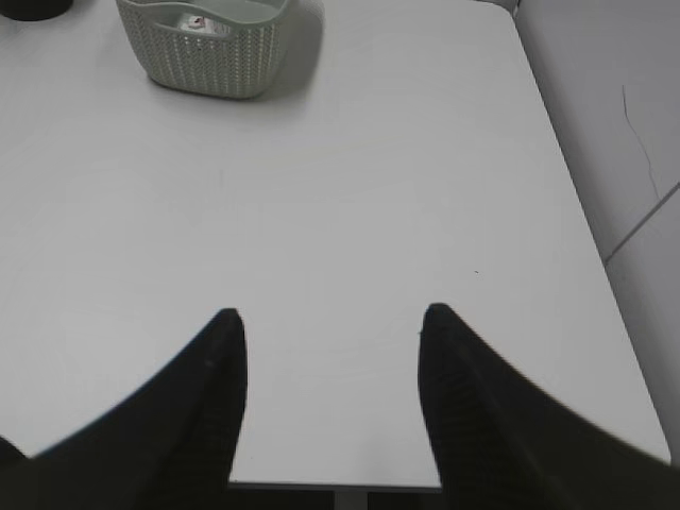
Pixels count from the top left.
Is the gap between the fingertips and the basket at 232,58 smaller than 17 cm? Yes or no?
No
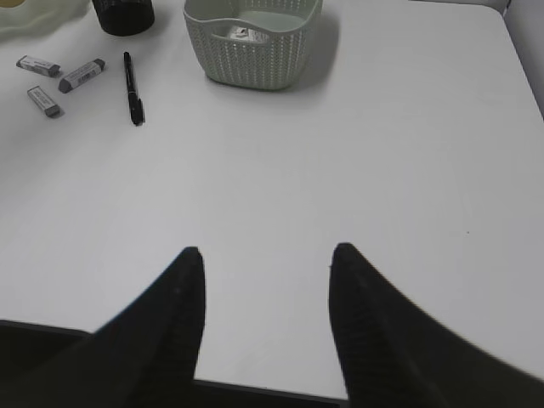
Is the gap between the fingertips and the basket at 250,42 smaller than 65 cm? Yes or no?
Yes
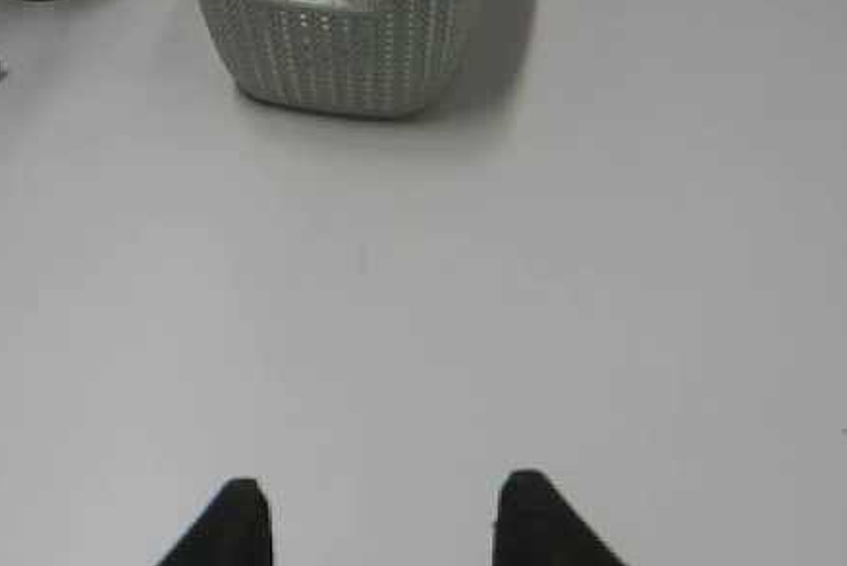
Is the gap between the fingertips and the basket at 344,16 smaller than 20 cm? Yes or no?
No
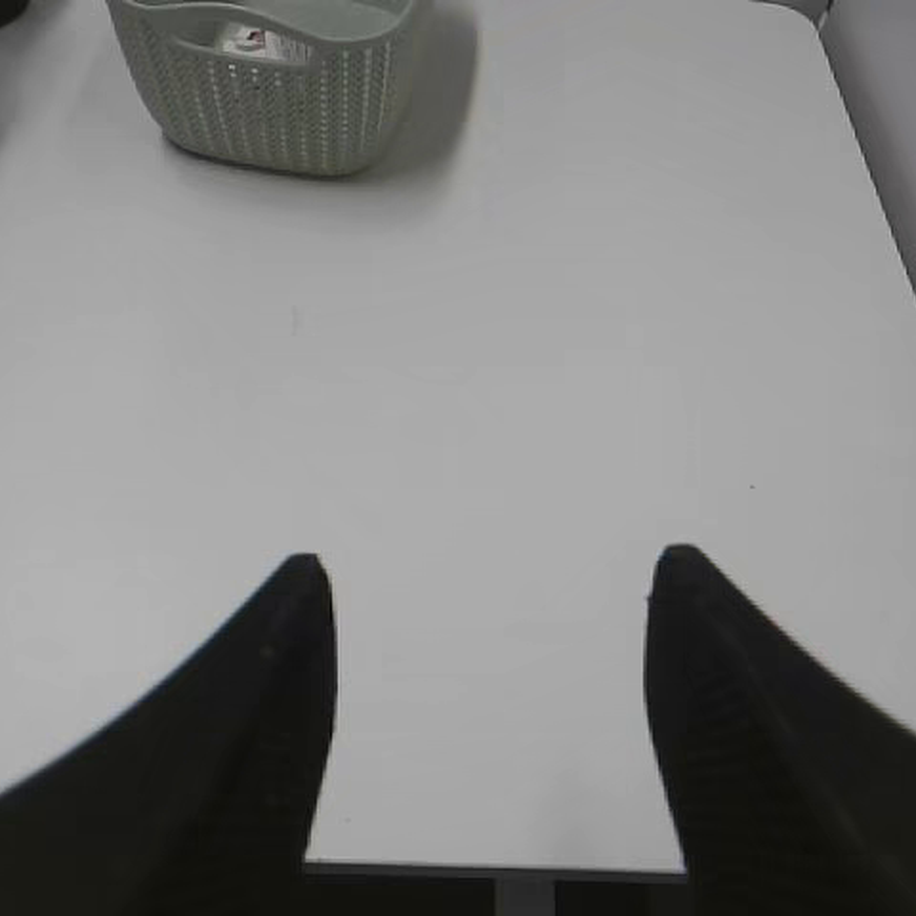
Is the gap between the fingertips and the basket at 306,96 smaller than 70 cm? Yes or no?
Yes
